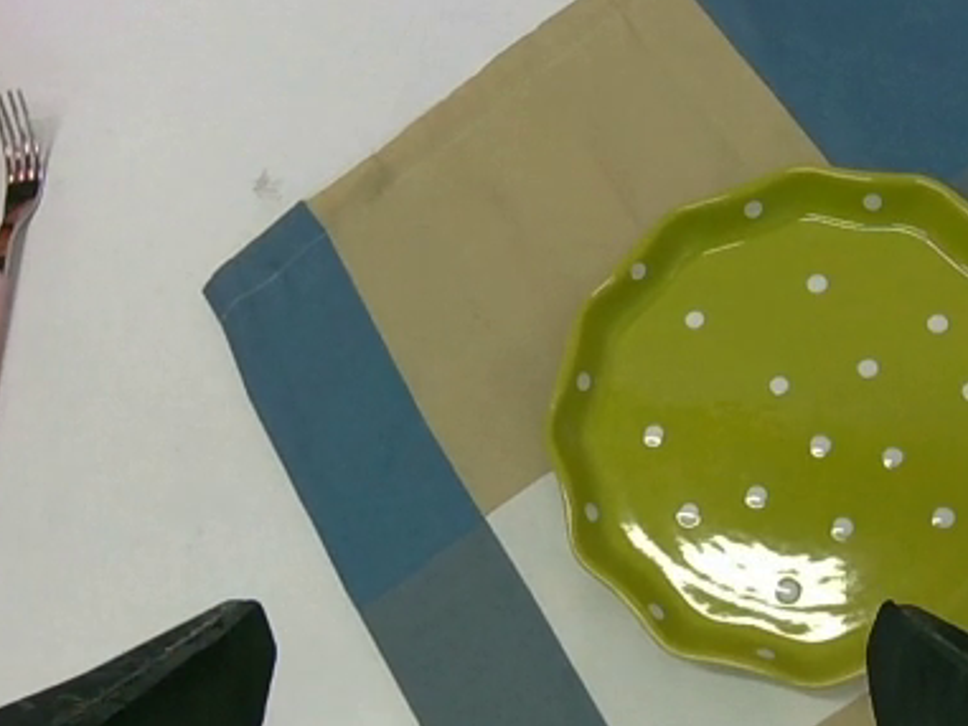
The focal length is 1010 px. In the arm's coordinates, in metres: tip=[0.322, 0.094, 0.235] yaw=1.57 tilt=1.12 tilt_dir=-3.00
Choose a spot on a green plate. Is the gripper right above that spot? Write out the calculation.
Green plate: pixel (829, 399)
Spot straight below the gripper: (755, 683)
Error right in the image ≈ 0.034 m
Error up in the image ≈ 0.103 m
Image right, in the arm's axes = (cos(yaw), sin(yaw)) = (cos(1.57), sin(1.57)) = (0.001, 1.000)
Image up, in the arm's axes = (-sin(yaw), cos(yaw)) = (-1.000, 0.001)
Move = error right * image right + error up * image up = 0.034 * (0.001, 1.000) + 0.103 * (-1.000, 0.001) = (-0.103, 0.034) m
New position = tip + move = (0.322, 0.094) + (-0.103, 0.034) = (0.219, 0.128) m
Distance to move = sqrt((-0.103)^2 + 0.034^2) = 0.108 m
Lined up (within 0.02 m)? 0.108 >= 0.02, so no
